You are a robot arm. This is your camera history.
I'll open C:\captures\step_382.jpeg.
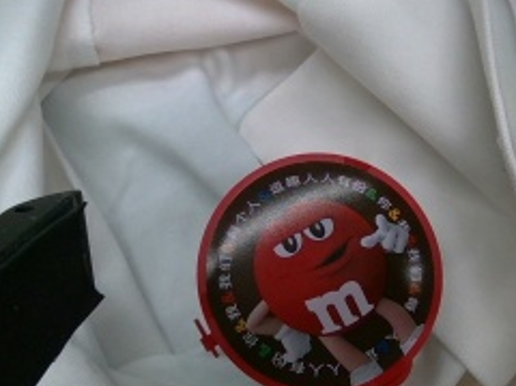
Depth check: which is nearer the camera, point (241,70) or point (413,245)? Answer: Point (413,245)
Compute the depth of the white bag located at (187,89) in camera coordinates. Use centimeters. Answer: Around 21.1 cm
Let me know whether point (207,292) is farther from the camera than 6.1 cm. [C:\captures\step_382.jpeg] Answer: Yes
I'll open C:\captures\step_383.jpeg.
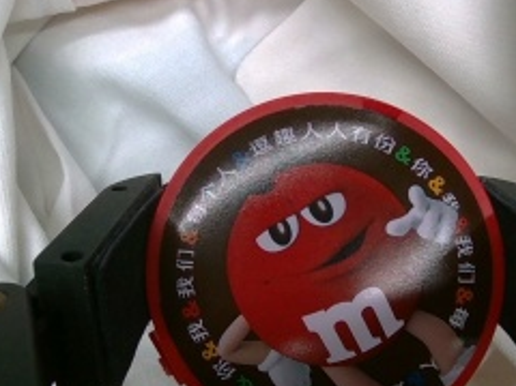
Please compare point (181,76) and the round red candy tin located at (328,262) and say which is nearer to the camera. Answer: The round red candy tin located at (328,262)
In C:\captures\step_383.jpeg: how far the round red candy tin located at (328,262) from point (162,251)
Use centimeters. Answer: Around 3.0 cm
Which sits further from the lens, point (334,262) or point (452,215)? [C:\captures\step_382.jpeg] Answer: Point (452,215)
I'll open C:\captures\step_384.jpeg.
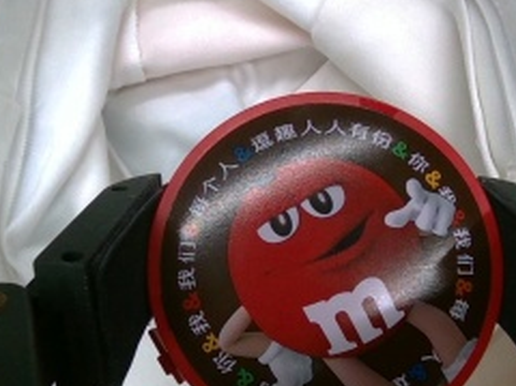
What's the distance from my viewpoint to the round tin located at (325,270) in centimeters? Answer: Around 8.3 cm
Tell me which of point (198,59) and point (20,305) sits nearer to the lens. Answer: Point (20,305)
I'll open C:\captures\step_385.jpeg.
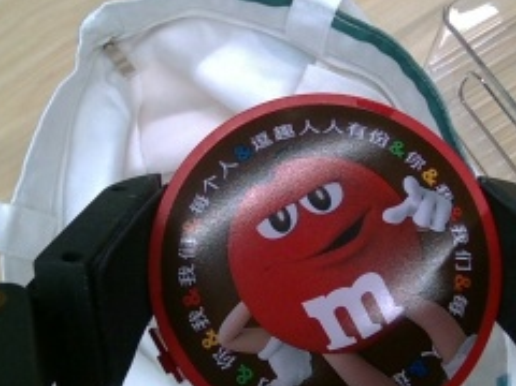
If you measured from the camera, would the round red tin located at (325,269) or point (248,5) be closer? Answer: The round red tin located at (325,269)
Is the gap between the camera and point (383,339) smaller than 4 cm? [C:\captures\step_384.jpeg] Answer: No
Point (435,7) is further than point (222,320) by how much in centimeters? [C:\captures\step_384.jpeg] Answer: Around 12.1 cm
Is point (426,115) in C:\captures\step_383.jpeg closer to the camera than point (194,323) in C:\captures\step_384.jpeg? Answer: No
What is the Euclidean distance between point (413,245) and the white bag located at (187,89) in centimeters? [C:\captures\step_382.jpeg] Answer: Around 13.1 cm
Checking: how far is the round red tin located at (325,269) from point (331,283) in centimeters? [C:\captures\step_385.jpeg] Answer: Around 0.3 cm
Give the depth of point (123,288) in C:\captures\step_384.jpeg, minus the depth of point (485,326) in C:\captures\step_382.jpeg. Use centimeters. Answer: -7.9 cm
